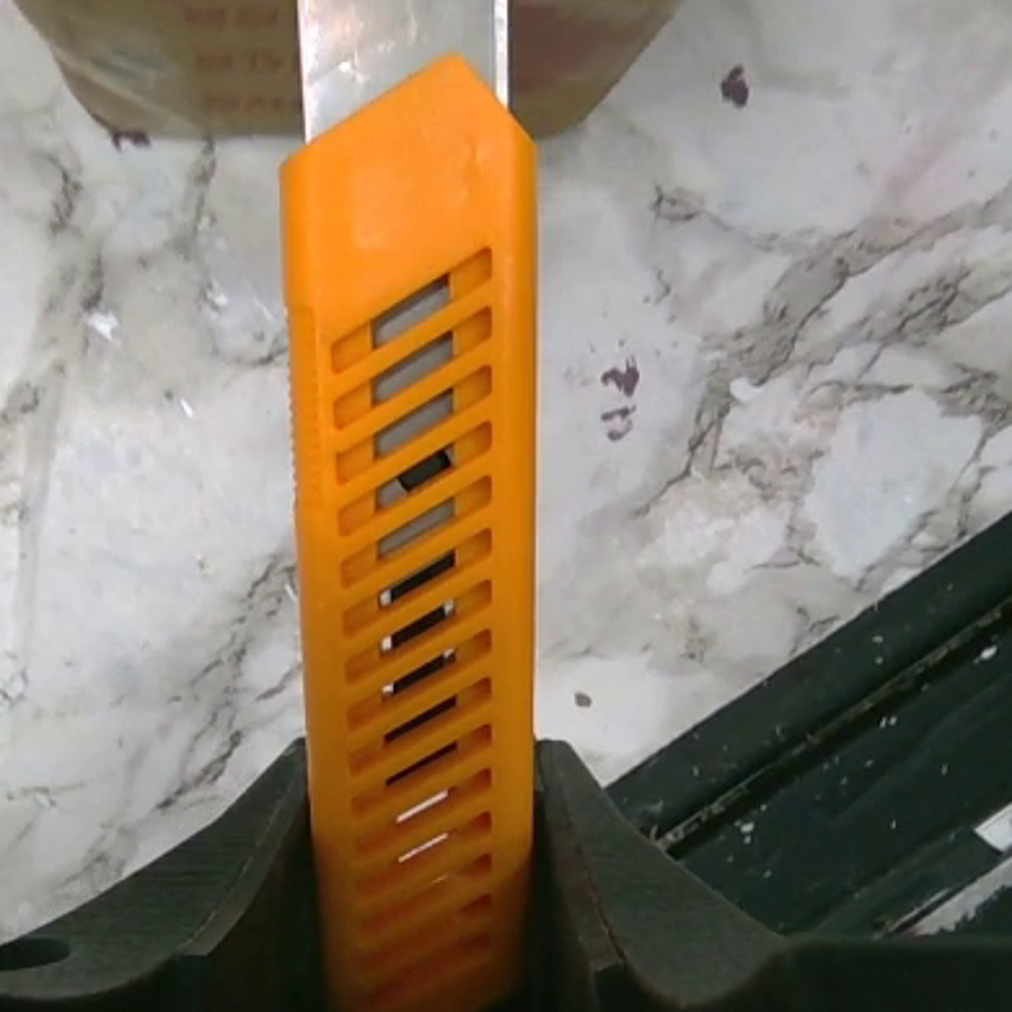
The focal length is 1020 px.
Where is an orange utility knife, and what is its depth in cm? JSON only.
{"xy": [407, 187], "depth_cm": 7.9}
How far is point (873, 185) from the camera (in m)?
0.269
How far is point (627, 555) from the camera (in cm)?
27.8
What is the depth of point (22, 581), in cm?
25.8
